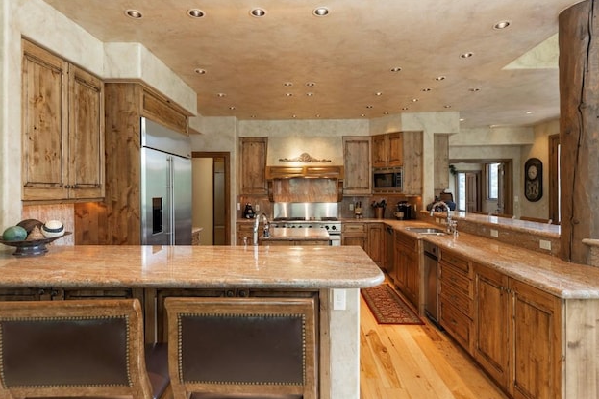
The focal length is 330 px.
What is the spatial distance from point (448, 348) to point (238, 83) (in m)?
3.68

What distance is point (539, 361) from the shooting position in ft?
6.20

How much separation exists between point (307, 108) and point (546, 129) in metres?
5.01

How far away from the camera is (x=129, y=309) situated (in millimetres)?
1128

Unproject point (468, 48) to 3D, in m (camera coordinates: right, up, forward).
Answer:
(1.61, 1.44, 3.14)

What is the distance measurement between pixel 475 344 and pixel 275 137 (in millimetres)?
4692

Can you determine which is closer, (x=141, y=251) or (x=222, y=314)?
(x=222, y=314)

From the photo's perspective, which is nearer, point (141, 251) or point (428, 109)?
point (141, 251)

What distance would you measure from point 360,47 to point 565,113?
5.67ft

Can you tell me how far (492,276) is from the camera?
2362mm

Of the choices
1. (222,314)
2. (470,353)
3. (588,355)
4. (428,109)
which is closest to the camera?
(222,314)

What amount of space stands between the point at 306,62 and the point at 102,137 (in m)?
2.11

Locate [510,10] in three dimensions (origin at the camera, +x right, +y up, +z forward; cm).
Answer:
(159, 143, 249)

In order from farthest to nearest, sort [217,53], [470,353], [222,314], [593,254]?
1. [217,53]
2. [470,353]
3. [593,254]
4. [222,314]

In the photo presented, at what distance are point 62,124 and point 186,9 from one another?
1287 millimetres

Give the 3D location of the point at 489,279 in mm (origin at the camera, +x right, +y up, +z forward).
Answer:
(1387, -581, 2401)

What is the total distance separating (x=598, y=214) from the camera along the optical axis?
7.12 feet

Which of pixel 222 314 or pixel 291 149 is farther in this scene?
pixel 291 149

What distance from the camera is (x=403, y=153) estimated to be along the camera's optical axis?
5.74 metres

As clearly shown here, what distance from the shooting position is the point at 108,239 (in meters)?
3.05

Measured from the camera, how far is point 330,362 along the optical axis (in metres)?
1.67

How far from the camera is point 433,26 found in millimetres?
2719

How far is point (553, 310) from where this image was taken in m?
1.77
